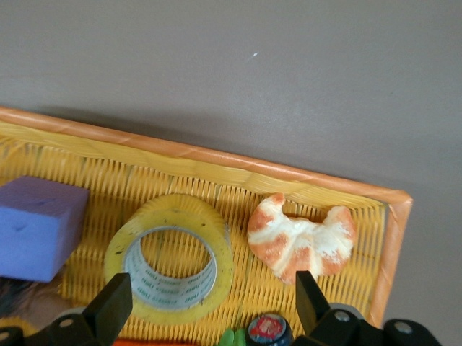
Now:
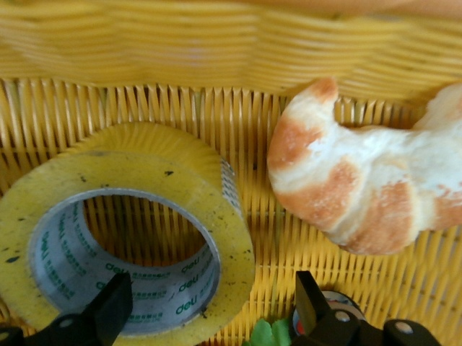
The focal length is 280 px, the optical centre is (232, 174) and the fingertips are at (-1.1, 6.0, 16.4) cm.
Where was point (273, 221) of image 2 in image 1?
[246, 262]
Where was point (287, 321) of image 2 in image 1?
[245, 330]
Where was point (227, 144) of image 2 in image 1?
[228, 213]
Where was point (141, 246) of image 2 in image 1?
[166, 263]
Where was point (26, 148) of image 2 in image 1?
[123, 197]
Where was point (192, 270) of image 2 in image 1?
[195, 282]
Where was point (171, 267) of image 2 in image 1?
[181, 279]
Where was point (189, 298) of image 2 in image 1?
[193, 295]
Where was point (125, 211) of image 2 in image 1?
[164, 241]
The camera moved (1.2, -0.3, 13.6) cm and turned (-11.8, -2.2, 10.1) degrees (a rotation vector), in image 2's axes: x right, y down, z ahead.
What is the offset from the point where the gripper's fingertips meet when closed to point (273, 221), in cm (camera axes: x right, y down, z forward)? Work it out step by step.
Same point in image 1: (246, 262)
Lens distortion: small
With the camera's turn undone = (246, 262) rotated by (11.8, 2.2, -10.1) degrees = (266, 198)
Disparity in y = 198 − 221 = -23 px
Pixels from centre = 198 − 174 = 24 px
Depth = (focal length × move down − pixels from centre × move ahead) ÷ disparity = (280 × (-0.3) − 24 × 13.6) ÷ (-23) = (-84 − 326.4) ÷ (-23) = -410.4 ÷ (-23) = 17.8 cm
Right of the camera = (x − centre x) × depth ÷ focal length = (273 − 232) × 17.8 ÷ 280 = 2.6 cm
Down from the camera = (y − centre y) × depth ÷ focal length = (221 − 174) × 17.8 ÷ 280 = 3.0 cm
From the fingertips = (right, down, depth) − fingertips = (2.6, 3.0, 17.8) − (-1.1, 6.0, 16.4) = (3.7, -3.0, 1.4) cm
Is that point where the fingertips would close? no
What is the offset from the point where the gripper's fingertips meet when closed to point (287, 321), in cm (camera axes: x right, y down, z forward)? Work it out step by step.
Same point in image 1: (245, 330)
Lens distortion: small
With the camera's turn undone = (245, 330) rotated by (11.8, 2.2, -10.1) degrees = (274, 257)
Disparity in y = 257 − 321 = -64 px
Pixels from centre = 257 − 174 = 83 px
Depth = (focal length × move down − pixels from centre × move ahead) ÷ disparity = (280 × (-0.3) − 83 × 13.6) ÷ (-64) = (-84 − 1128.8) ÷ (-64) = -1212.8 ÷ (-64) = 18.9 cm
Right of the camera = (x − centre x) × depth ÷ focal length = (287 − 232) × 18.9 ÷ 280 = 3.7 cm
Down from the camera = (y − centre y) × depth ÷ focal length = (321 − 174) × 18.9 ÷ 280 = 9.9 cm
From the fingertips = (right, down, depth) − fingertips = (3.7, 9.9, 18.9) − (-1.1, 6.0, 16.4) = (4.8, 3.9, 2.5) cm
Is that point where the fingertips would close? no
